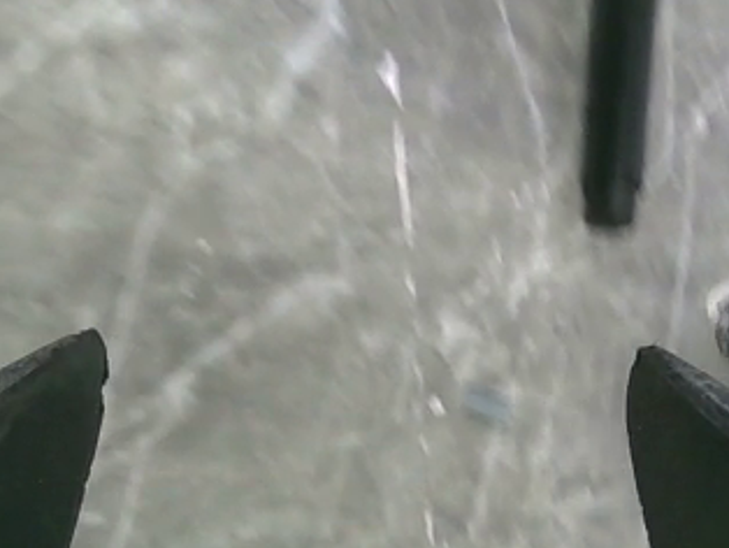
distance camera to the surface at 405,156	440mm
real distance the surface at 449,391 to the surface at 405,156	114mm
the surface at 217,103 depth estimate	394mm
depth of the surface at 235,319	376mm
measured depth of the surface at 502,205	464mm
